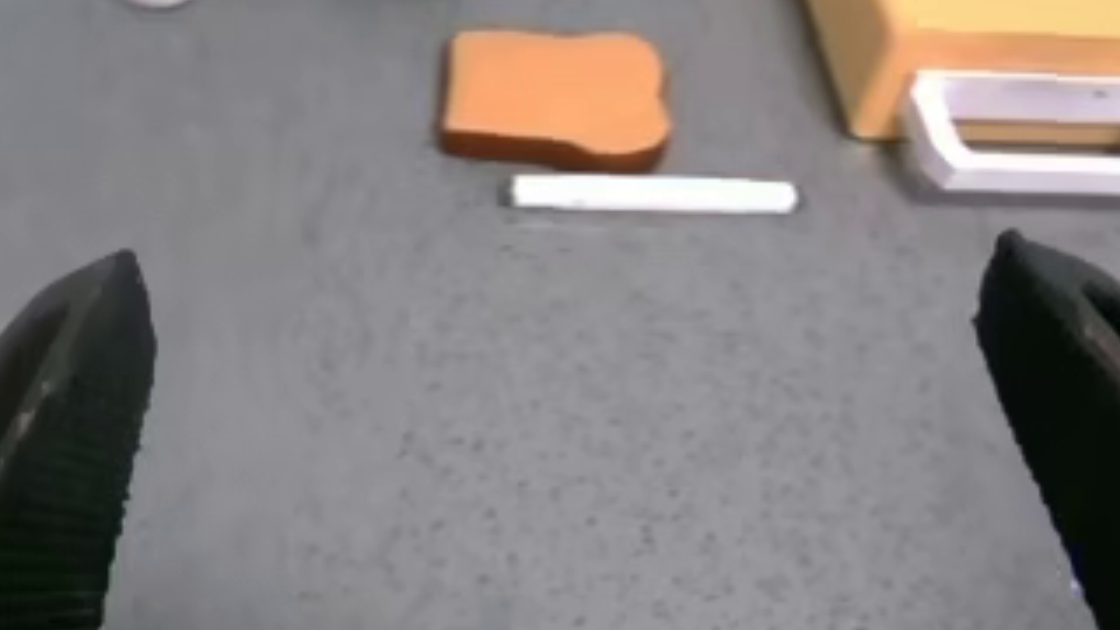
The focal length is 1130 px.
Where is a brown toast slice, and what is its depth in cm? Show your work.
Position in the image: (554, 92)
Edge pixels: (446, 101), (659, 101)
Size in the image = 659 - 446 = 213 px
Real size ≈ 11.1 cm
Distance = focal length · real size / size in the image = 1130 · 11.1 / 213 = 58.9 cm
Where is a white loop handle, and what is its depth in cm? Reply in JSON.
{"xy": [1030, 99], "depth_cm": 58.3}
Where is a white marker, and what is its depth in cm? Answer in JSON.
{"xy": [663, 194], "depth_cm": 56.1}
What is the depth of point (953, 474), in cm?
49.3
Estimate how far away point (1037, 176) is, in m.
0.56
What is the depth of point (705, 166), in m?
0.59
